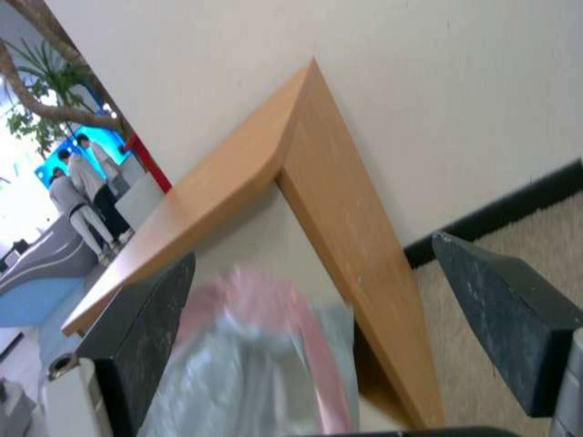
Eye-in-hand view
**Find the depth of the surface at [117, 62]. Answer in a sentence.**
It's about 63.6 centimetres away.

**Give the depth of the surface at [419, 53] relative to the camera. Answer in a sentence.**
I'd estimate 56.1 centimetres.

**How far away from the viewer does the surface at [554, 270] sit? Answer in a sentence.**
That's 52.7 centimetres.

